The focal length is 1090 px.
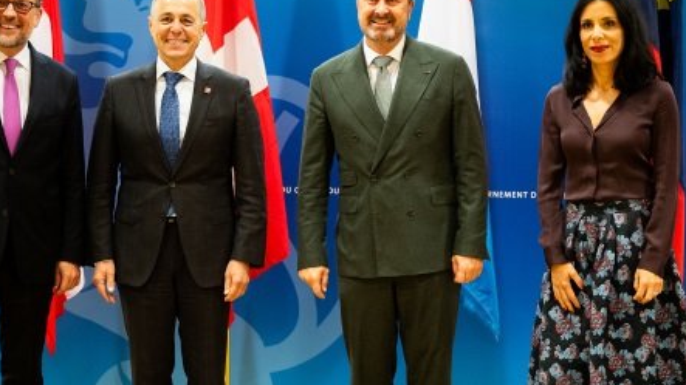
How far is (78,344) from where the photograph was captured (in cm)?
510

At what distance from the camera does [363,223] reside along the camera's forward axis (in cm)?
343

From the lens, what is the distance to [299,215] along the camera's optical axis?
3.57 meters

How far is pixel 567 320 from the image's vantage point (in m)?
3.28

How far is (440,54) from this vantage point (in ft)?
11.4

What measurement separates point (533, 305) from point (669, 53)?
1254mm

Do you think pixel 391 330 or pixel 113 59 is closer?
pixel 391 330

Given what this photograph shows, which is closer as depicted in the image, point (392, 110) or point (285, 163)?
point (392, 110)

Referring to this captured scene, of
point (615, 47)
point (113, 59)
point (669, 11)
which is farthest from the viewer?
point (113, 59)

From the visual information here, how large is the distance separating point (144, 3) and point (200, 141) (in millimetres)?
1612

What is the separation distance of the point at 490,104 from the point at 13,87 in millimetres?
2042

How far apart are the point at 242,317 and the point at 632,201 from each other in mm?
2240

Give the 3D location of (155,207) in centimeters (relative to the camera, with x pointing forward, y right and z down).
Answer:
(356, -60, 5)

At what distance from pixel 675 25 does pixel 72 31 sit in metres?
2.63

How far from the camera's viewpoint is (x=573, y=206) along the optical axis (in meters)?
3.32

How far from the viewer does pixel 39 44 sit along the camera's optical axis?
15.1 ft

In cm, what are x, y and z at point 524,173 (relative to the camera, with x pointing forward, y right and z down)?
(471, 79, -8)

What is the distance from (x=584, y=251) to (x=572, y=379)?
39 centimetres

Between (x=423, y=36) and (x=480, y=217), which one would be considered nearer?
(x=480, y=217)

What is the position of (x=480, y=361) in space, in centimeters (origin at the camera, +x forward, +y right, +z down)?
(482, 61, 75)

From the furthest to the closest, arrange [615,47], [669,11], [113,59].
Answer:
1. [113,59]
2. [669,11]
3. [615,47]

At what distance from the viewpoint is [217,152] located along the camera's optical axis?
359 cm

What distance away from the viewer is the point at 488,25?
4721 mm
